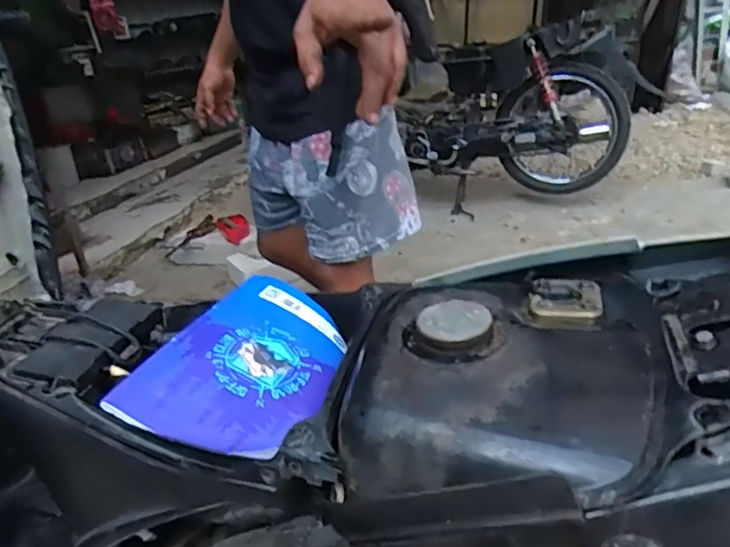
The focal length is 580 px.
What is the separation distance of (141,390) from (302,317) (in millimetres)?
162

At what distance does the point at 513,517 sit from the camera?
0.325 m

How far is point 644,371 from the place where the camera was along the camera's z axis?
37.7 cm

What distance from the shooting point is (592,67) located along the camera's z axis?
88.12 inches

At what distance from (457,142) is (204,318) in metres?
2.040

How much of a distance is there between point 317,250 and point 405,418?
70.5 cm

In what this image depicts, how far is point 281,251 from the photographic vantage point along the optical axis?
121.6 centimetres

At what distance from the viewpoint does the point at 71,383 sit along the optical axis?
47.8cm

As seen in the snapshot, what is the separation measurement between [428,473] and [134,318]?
0.344m

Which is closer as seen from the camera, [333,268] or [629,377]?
[629,377]

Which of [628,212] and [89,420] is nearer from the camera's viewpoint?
[89,420]

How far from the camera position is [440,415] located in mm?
366

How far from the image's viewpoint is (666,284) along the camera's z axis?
0.454m

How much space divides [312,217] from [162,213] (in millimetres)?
1835

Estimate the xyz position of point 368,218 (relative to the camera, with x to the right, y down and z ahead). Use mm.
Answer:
(7, -97, 1021)

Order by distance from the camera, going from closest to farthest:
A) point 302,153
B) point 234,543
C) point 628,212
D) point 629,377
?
point 629,377 → point 234,543 → point 302,153 → point 628,212

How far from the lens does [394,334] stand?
44.2 cm

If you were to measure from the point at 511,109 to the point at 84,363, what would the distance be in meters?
2.130

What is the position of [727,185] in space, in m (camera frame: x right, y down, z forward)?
(1.524, -0.369, 2.443)

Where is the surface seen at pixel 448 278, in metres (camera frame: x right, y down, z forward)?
(0.079, 0.005, 0.554)

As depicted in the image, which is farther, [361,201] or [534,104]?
[534,104]

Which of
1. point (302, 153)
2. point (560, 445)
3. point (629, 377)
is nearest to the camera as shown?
point (560, 445)

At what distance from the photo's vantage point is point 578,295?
17.90 inches
